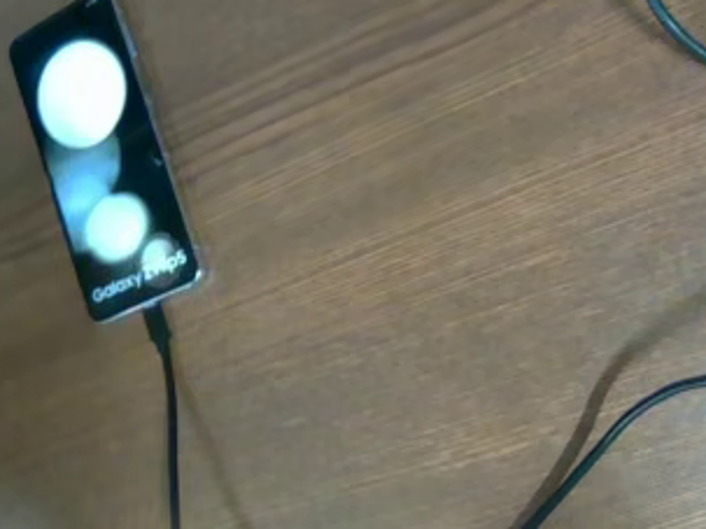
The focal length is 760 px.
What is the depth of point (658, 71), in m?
0.312
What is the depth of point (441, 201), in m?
0.343
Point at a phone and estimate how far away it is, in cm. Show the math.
Pixel: (73, 57)
Opposite edges: (59, 13), (149, 304)
Size in the image = sqrt((149 - 59)**2 + (304 - 13)**2) = 305 px
Physical size ~ 16.6 cm
Distance = focal length * physical size / size in the image = 760 * 16.6 / 305 = 41.4 cm
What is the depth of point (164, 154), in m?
0.386
